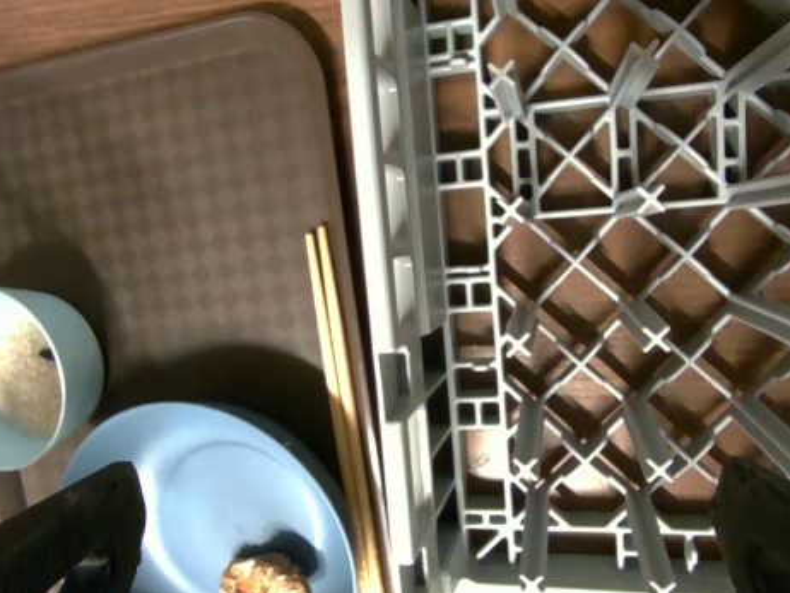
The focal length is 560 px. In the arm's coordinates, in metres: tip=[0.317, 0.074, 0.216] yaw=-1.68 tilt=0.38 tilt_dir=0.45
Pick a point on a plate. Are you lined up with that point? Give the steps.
Plate: at (241, 494)
Where the gripper would land: (514, 333)
Offset right in the image ≈ -0.178 m
Offset up in the image ≈ -0.121 m
Image right, in the arm's axes = (cos(yaw), sin(yaw)) = (cos(-1.68), sin(-1.68)) = (-0.109, -0.994)
Image up, in the arm's axes = (-sin(yaw), cos(yaw)) = (0.994, -0.109)
Move = offset right * image right + offset up * image up = -0.178 * (-0.109, -0.994) + (-0.121) * (0.994, -0.109) = (-0.101, 0.190) m
New position = tip + move = (0.317, 0.074) + (-0.101, 0.190) = (0.216, 0.264) m
Length of the move = sqrt((-0.101)^2 + 0.190^2) = 0.215 m
Lined up (within 0.02 m)? 0.215 >= 0.02, so no
